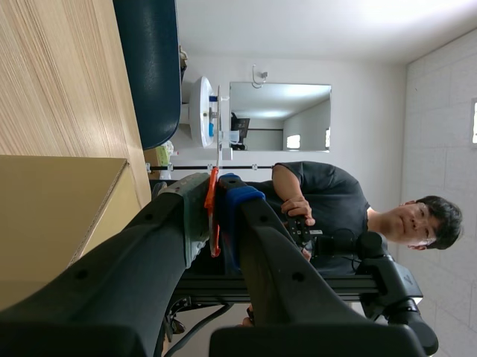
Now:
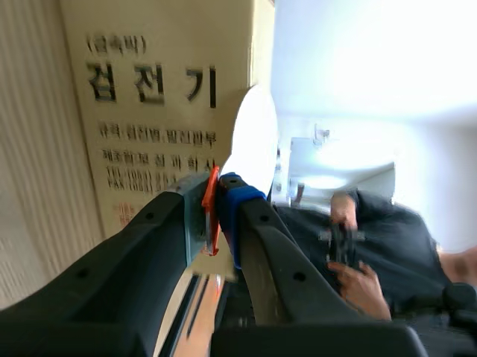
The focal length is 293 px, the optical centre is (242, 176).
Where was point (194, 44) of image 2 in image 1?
hidden
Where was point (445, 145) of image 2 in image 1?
[375, 81]
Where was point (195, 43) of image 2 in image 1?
hidden
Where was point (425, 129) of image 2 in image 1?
[358, 65]
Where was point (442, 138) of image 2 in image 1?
[372, 74]
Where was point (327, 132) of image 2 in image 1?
[265, 73]
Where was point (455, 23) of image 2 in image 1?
out of view
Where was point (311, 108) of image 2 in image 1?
[246, 49]
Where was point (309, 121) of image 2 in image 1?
[246, 62]
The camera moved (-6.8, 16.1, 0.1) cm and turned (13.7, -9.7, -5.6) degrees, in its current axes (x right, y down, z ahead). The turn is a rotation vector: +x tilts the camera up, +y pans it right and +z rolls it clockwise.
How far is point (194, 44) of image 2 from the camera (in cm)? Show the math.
Same point in image 1: hidden, so can't triangulate
Depth by eye ≈ 13.4 cm
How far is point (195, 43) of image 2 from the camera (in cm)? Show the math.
Same point in image 1: hidden, so can't triangulate
Depth by eye ≈ 13.4 cm
